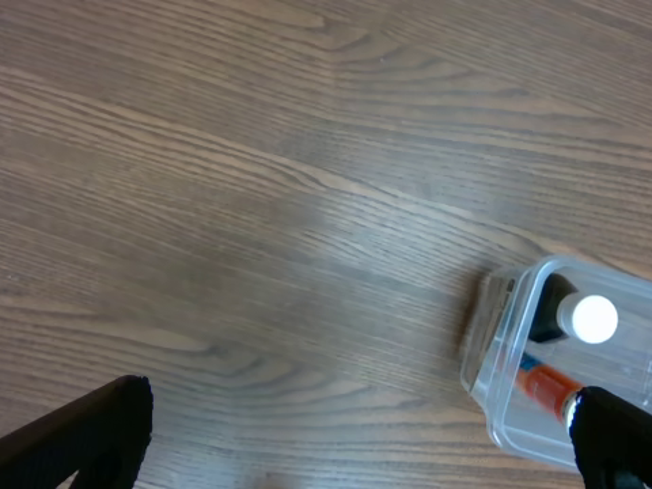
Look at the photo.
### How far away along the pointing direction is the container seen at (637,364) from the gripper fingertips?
about 23.7 cm

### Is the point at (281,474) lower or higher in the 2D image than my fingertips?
lower

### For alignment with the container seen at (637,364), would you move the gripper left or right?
right

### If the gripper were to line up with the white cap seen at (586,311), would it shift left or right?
right

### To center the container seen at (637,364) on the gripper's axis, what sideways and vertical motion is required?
24.9 cm right; 19.7 cm down

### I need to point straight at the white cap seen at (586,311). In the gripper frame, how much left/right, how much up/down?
13.7 cm right; 8.1 cm down

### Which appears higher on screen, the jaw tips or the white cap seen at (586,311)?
the white cap seen at (586,311)

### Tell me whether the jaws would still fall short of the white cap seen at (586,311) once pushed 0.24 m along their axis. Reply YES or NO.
NO

